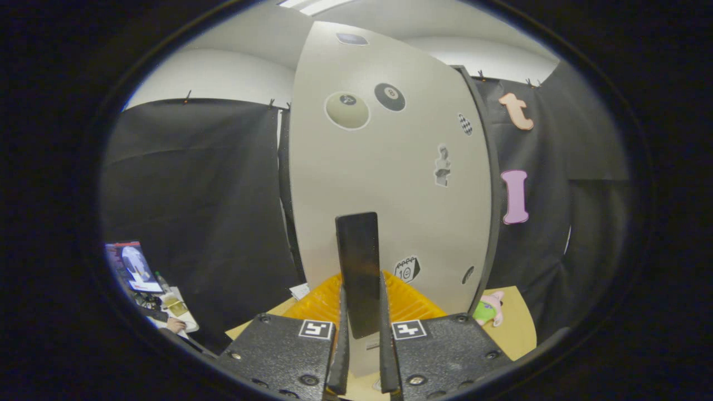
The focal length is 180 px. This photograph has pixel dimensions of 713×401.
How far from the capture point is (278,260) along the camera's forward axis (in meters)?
0.998

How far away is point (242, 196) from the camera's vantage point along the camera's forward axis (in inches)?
33.33

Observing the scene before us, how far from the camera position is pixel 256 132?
2.938 feet

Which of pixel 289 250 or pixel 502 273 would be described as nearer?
pixel 502 273

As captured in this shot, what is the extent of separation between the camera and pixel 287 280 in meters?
1.021

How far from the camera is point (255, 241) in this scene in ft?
2.934

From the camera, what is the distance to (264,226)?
0.947 m

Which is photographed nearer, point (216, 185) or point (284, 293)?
point (216, 185)

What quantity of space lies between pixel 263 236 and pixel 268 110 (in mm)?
953

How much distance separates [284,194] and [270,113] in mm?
658

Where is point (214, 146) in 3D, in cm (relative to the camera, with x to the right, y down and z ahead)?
(-81.0, -35.8, 68.1)

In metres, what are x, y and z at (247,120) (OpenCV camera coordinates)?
(-0.714, -0.591, 0.824)

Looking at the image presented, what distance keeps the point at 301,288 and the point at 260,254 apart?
0.407 m

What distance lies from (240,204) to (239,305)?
72.5cm

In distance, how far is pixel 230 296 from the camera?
68.7 cm

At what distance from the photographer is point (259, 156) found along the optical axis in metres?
0.933

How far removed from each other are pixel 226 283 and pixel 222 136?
968 millimetres

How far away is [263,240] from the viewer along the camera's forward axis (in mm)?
937

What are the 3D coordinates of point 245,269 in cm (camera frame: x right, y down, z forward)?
(-68.2, 44.7, 81.5)

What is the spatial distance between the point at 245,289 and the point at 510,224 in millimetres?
1562

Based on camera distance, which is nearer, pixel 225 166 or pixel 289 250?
pixel 225 166
